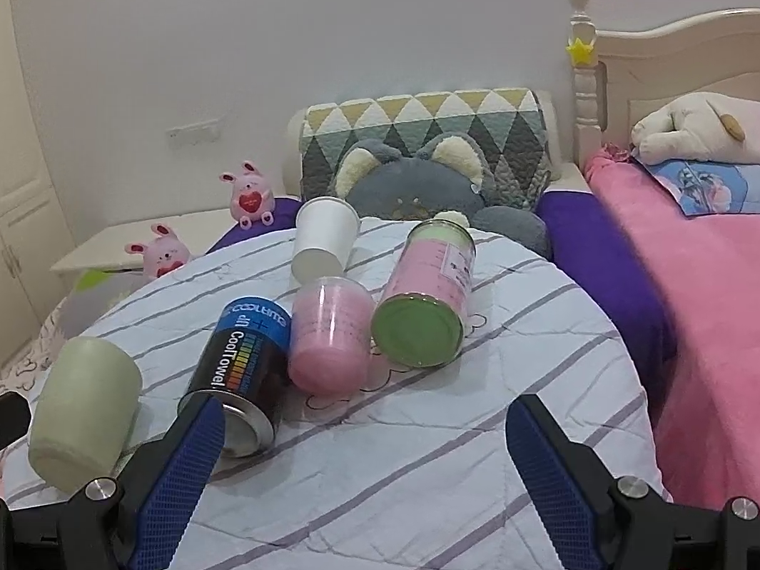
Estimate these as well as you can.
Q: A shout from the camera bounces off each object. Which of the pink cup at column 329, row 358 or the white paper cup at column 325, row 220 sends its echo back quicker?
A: The pink cup.
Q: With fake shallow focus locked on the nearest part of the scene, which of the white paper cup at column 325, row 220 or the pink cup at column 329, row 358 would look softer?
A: The white paper cup.
